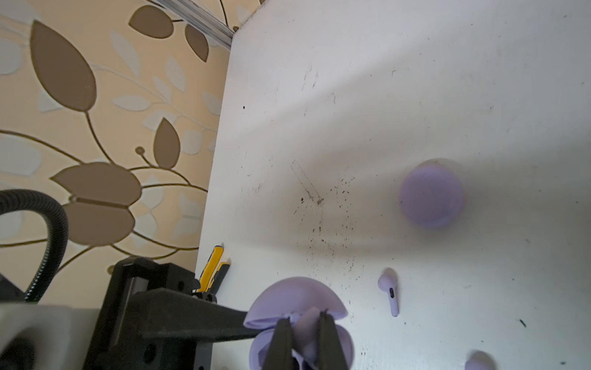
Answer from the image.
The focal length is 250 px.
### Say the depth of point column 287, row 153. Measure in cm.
37.9 cm

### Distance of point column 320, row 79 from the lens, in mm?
360 mm

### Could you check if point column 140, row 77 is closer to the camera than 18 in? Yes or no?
No

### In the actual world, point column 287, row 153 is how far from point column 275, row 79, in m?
0.155 m

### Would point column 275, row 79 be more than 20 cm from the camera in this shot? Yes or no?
Yes

